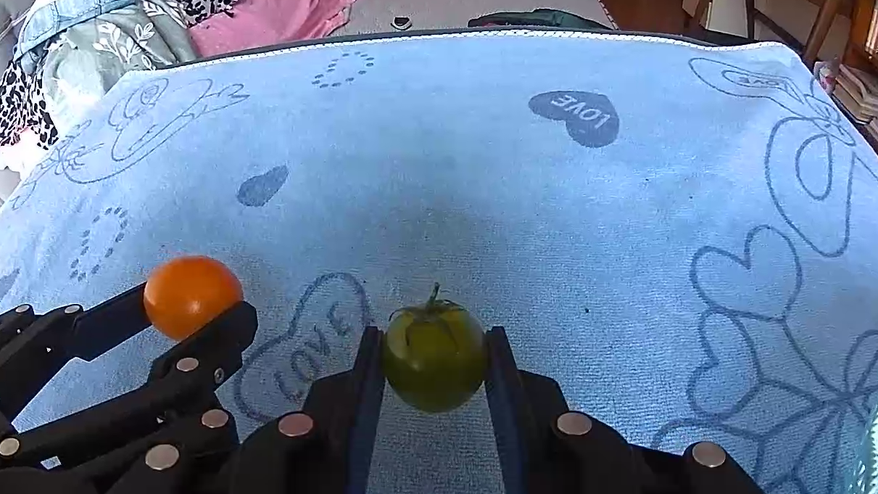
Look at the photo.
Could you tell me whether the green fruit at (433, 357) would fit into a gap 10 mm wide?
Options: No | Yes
No
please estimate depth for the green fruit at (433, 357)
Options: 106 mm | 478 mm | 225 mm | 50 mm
106 mm
